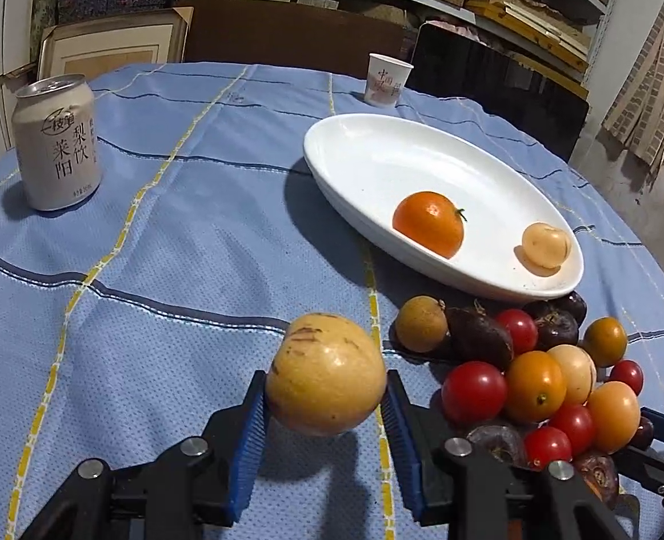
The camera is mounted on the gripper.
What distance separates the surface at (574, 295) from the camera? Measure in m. 0.214 m
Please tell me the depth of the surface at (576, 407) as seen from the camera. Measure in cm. 14.4 cm
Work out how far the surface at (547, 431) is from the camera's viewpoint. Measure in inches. 5.0 in
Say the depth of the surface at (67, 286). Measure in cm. 15.1 cm
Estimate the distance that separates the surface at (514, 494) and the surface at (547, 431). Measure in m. 0.093 m
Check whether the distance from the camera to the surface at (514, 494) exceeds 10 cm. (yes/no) no
